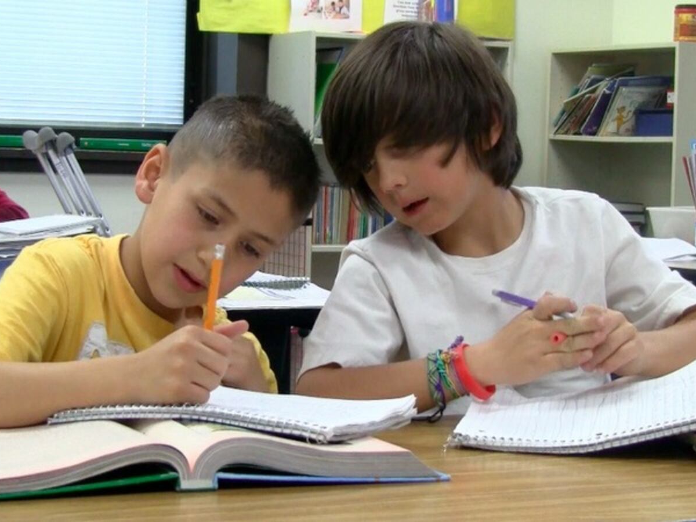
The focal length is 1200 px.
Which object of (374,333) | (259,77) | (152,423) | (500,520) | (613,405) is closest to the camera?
(500,520)

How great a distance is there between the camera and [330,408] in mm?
1002

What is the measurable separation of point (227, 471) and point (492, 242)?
0.66 m

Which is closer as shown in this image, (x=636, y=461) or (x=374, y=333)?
(x=636, y=461)

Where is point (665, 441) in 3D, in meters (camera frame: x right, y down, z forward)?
(0.28, 0.16, 1.06)

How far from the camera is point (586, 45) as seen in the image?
5022mm

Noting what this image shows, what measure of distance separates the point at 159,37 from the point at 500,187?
363 cm

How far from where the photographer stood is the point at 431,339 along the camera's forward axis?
4.55ft

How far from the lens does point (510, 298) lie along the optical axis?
3.85ft

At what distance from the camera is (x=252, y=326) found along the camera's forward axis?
6.89 ft

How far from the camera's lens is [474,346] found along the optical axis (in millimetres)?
1218

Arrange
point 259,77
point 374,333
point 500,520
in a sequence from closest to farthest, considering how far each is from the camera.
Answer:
1. point 500,520
2. point 374,333
3. point 259,77

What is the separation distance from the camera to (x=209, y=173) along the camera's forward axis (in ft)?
3.99

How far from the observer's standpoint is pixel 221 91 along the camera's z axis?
15.6 ft

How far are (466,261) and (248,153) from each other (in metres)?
0.33

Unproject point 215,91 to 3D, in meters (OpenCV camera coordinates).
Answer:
(-0.54, -0.69, 4.86)

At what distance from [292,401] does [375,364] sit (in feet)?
0.93

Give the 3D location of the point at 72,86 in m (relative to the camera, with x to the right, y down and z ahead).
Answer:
(-1.09, -0.69, 4.72)

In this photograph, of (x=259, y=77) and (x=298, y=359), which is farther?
(x=259, y=77)

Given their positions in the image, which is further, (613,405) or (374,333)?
(374,333)

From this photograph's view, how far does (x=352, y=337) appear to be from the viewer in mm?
1327

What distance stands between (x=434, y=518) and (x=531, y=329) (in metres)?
0.41

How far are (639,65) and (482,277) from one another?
3644 mm
